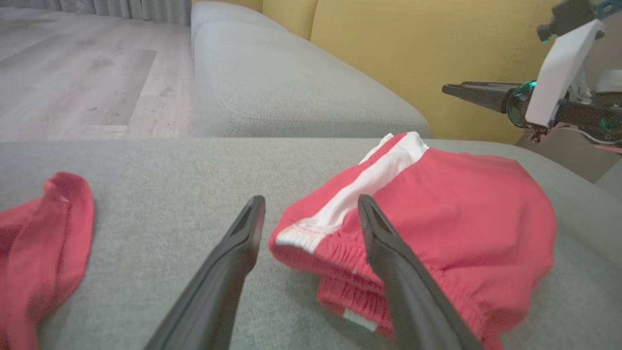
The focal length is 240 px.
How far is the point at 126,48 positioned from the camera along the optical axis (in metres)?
1.640

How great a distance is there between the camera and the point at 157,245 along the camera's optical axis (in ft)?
0.473

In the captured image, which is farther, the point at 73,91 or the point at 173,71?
the point at 173,71

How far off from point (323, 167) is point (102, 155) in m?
0.207

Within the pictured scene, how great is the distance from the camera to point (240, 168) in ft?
0.745

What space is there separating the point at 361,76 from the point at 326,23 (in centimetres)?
62.8

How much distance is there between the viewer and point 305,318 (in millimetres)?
128

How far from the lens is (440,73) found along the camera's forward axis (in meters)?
0.649

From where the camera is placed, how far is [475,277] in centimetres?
11.1

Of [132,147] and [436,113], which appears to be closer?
[132,147]

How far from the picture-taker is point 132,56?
1527 mm

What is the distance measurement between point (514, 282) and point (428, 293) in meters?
0.088

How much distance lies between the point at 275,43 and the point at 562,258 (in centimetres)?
92.6

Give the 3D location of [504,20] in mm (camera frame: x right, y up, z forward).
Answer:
(435, 374, 511)

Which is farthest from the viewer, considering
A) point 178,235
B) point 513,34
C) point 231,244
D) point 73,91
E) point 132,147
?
point 73,91

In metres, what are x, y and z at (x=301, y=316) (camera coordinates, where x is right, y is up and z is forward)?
(-0.006, -0.071, 0.128)

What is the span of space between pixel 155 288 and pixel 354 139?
28.9 centimetres

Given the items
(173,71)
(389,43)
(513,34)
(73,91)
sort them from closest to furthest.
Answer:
(513,34), (389,43), (73,91), (173,71)

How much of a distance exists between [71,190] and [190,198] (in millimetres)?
73

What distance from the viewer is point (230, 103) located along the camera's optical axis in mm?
448

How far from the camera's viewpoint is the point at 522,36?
49.6 cm

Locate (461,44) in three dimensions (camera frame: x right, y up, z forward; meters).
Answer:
(0.383, 0.360, 0.591)
